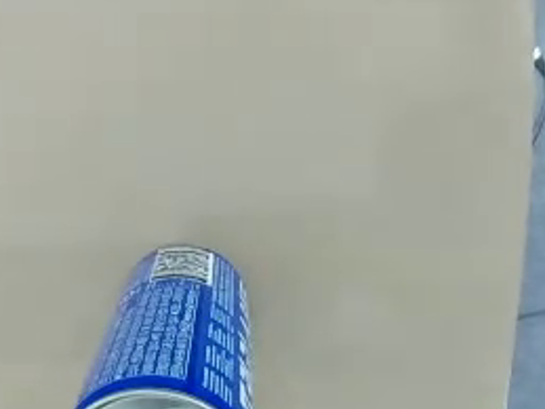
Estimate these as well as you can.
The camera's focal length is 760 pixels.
line length pixel (251, 91) to the can at (163, 397): 16cm.
nearer to lens (pixel (34, 251) / the can at (163, 397)): The can at (163, 397).
depth reading for pixel (398, 121): 31cm.
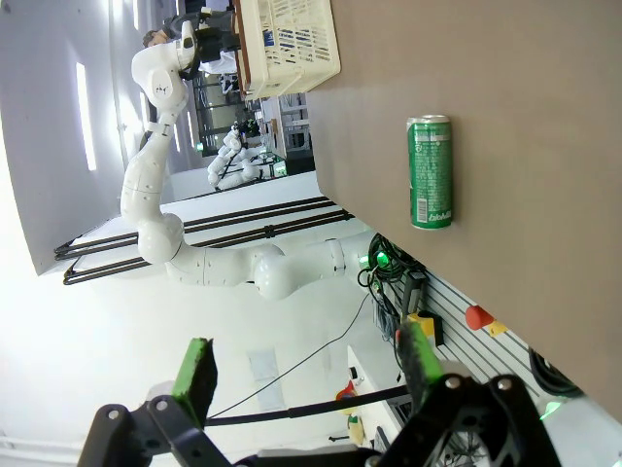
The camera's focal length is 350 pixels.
line length the green can at (431, 173) to pixel (27, 142): 251cm.
nearer to lens (pixel (27, 142) / the green can at (431, 173)): The green can at (431, 173).
depth reading for pixel (593, 404): 31cm.
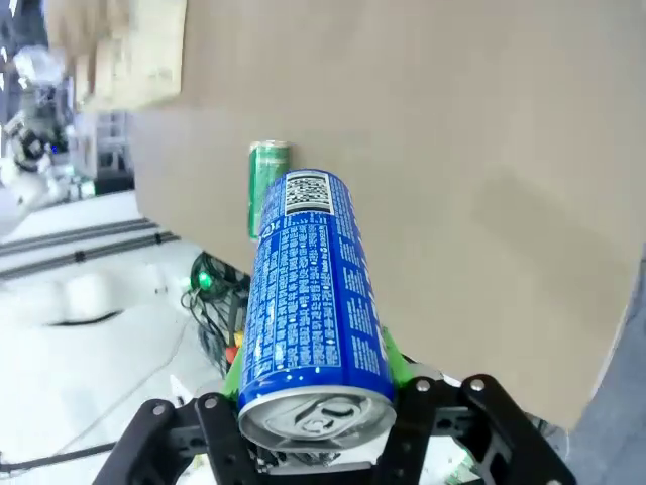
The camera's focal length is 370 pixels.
line length pixel (561, 320) to the blue drink can at (308, 304): 26cm.
nearer to lens (pixel (380, 131) / the blue drink can at (308, 304)): The blue drink can at (308, 304).
depth reading for pixel (83, 337): 172cm.
